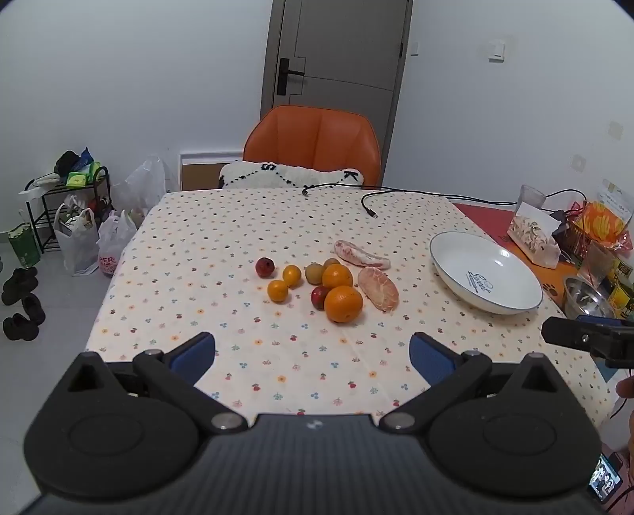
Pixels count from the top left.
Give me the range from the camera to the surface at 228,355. ~27.1 cm
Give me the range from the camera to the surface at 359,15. ~131.3 cm
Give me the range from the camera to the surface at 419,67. ~140.7 cm
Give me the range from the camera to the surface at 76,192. ~130.8 cm
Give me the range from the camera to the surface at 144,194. ~140.6 cm
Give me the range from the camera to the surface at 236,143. ~166.2 cm
